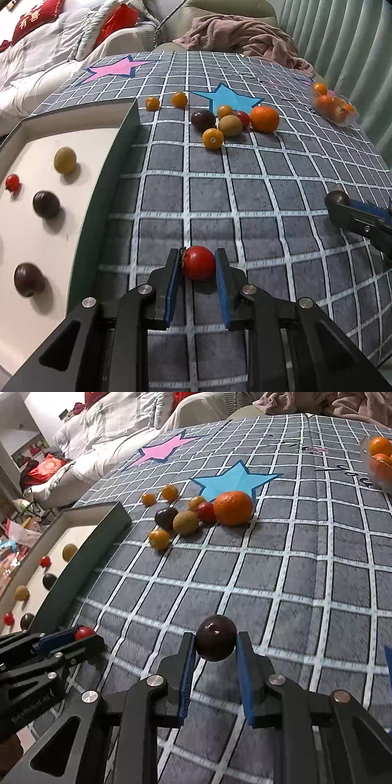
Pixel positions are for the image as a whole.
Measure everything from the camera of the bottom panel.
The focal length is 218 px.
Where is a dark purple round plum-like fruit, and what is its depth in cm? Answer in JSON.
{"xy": [215, 637], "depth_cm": 11.4}
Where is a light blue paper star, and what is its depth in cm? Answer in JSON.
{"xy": [234, 479], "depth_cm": 27.0}
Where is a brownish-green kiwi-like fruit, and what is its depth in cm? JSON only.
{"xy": [185, 522], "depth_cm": 21.4}
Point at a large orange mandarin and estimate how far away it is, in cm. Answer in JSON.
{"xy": [233, 508], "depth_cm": 19.6}
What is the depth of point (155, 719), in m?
0.062
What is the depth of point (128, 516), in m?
0.275
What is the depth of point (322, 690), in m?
0.112
